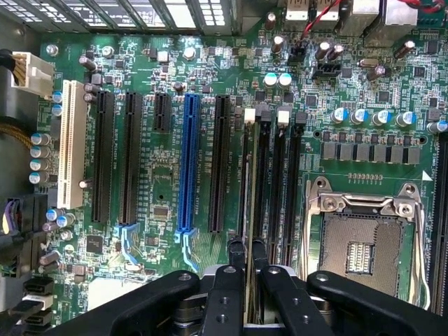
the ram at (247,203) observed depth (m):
0.184
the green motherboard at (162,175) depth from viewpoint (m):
0.191
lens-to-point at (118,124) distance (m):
0.193
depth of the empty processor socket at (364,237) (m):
0.177
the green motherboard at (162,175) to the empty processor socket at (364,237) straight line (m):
0.140
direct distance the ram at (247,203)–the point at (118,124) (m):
0.105
